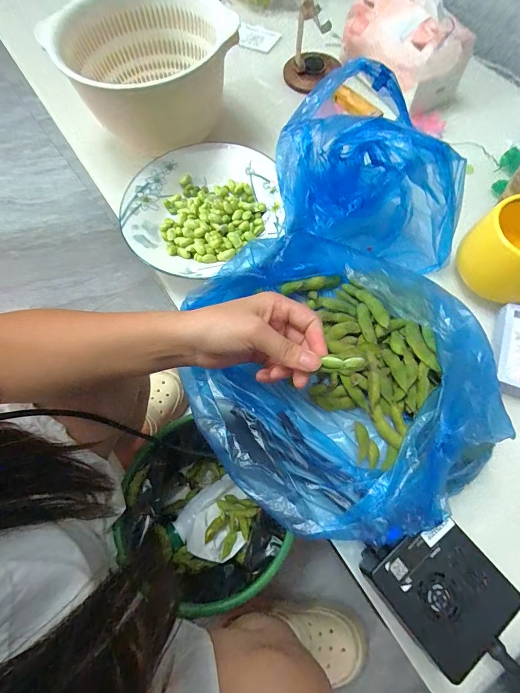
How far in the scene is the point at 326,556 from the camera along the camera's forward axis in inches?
25.89

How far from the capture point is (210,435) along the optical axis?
0.923 feet

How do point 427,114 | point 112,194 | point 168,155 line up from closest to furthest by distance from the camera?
point 168,155 < point 427,114 < point 112,194

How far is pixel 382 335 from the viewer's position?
1.064ft

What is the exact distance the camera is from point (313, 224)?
0.36 meters

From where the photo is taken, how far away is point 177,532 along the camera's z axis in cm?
50.8

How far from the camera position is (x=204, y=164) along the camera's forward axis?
16.45 inches

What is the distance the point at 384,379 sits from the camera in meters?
0.32

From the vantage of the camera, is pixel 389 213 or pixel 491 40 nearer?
pixel 389 213

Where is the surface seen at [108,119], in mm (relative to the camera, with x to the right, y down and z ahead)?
(-173, -262, 388)

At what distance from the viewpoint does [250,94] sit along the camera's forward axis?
0.64 metres

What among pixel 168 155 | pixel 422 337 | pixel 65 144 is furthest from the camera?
pixel 65 144

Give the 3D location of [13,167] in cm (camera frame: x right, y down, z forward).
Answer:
(-71.8, -52.2, 99.3)

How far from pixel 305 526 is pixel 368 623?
53.6 cm

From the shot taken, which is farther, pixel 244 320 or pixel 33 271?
pixel 33 271

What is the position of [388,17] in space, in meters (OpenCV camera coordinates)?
(0.172, -0.440, 0.442)

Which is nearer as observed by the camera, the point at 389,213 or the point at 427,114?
the point at 389,213

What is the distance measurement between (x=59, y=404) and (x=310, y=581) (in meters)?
0.58

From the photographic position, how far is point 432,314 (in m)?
0.28

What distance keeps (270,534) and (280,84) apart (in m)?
0.80

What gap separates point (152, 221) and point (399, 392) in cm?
32.8

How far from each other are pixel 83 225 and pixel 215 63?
27.83 inches

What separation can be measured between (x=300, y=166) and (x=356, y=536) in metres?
0.34
